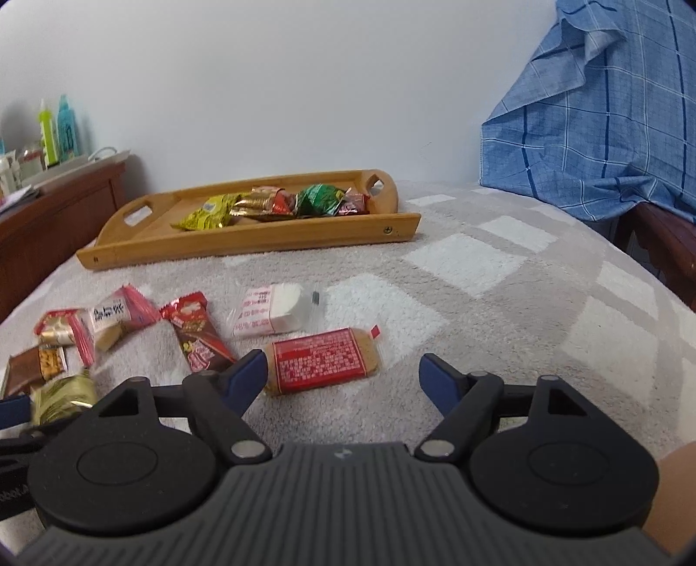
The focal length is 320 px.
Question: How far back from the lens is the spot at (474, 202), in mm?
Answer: Roughly 442 millimeters.

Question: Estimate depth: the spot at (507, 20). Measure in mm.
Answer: I'd say 476 millimeters.

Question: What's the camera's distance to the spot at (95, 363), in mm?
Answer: Roughly 172 millimeters from the viewpoint.

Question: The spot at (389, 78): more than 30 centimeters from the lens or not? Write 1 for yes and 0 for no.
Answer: 1

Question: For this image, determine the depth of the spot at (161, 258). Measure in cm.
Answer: It's 29.4 centimeters away.

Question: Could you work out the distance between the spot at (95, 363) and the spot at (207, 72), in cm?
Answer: Just about 63.9 centimeters.

